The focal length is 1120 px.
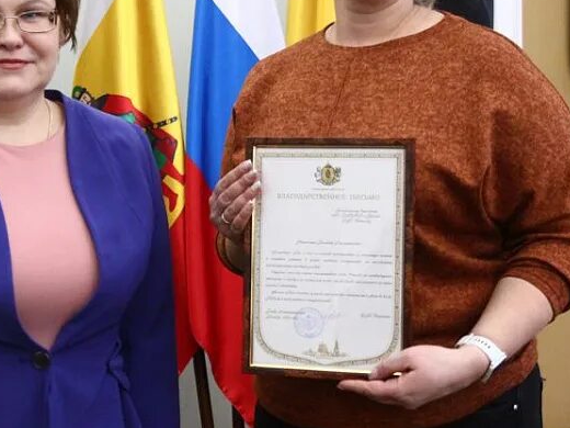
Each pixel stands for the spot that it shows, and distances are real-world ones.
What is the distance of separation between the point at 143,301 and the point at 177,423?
0.19m

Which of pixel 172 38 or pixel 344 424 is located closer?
pixel 344 424

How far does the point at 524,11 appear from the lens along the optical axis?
12.7ft

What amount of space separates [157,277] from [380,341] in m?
0.34

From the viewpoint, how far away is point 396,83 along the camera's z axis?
1.41 metres

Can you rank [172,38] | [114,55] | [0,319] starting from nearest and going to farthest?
[0,319] → [114,55] → [172,38]

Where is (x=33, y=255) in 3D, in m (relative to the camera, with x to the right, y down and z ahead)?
(-0.30, 0.05, 1.33)

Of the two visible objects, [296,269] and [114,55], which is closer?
[296,269]

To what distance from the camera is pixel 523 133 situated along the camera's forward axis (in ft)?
4.51

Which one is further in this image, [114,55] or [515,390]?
[114,55]

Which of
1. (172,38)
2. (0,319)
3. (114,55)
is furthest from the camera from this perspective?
(172,38)

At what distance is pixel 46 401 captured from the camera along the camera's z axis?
52.8 inches

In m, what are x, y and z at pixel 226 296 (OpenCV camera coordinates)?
(-0.15, 0.21, 2.88)

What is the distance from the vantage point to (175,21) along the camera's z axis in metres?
3.39

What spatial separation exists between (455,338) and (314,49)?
0.42m

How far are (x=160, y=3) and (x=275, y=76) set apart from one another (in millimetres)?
1445

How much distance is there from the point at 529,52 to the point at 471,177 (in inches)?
104

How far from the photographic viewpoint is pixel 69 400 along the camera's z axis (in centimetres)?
136

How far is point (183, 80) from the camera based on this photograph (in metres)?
3.42

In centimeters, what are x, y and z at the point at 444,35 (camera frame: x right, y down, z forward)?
(20, -22, 144)

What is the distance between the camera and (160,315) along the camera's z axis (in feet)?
4.99

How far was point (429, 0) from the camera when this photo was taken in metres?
1.51

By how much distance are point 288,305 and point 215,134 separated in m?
1.55
